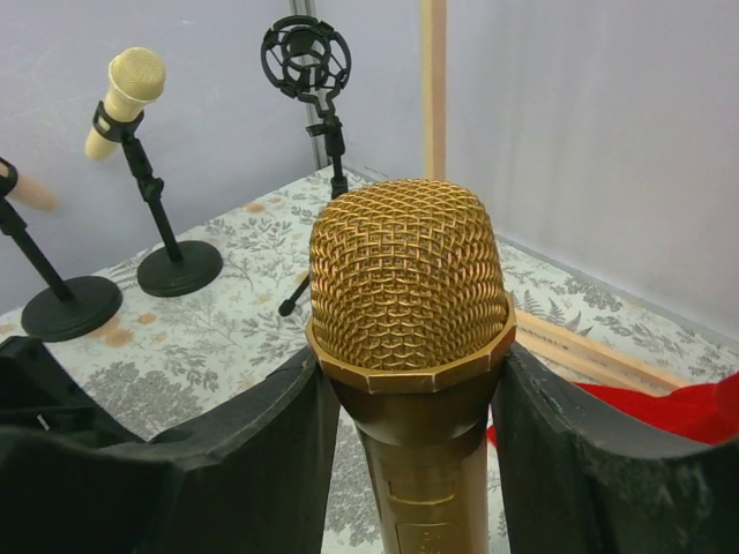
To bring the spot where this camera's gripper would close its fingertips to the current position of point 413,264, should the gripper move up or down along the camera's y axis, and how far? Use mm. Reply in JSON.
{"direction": "up", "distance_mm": 22}

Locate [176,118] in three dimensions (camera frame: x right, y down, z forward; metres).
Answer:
(-0.285, -0.237, 0.775)

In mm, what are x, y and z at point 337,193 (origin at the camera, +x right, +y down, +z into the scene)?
(-33, -92, 561)

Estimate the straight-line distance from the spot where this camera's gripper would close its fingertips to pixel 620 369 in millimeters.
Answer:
419

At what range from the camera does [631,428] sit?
0.240 feet

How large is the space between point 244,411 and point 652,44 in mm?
550

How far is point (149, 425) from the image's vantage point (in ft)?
1.726

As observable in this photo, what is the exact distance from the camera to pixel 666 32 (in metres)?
0.458

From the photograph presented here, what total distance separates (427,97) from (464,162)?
30.1 centimetres

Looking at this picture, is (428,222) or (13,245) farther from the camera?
(13,245)

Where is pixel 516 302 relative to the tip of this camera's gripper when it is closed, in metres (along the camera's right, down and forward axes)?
(0.174, 0.013, 0.473)

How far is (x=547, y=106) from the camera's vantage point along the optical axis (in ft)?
1.944

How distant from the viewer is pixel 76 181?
0.719 metres

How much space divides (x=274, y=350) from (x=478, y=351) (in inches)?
20.20

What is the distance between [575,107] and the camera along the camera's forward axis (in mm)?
567

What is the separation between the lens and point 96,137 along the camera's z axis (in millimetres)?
621

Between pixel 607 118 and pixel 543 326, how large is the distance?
248mm

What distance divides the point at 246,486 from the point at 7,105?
0.738 metres

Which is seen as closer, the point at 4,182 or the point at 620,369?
the point at 620,369

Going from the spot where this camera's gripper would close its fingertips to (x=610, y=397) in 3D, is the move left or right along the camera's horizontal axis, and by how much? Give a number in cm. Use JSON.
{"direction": "right", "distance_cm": 20.0}

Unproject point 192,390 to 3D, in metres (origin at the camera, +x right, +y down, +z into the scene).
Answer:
(-0.189, 0.123, 0.557)

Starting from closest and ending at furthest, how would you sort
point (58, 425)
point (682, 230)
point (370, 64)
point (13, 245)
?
point (58, 425) < point (682, 230) < point (13, 245) < point (370, 64)

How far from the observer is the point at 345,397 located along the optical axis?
111 millimetres

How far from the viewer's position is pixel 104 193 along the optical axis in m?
0.751

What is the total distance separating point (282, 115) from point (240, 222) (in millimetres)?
215

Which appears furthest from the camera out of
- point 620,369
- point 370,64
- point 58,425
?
point 370,64
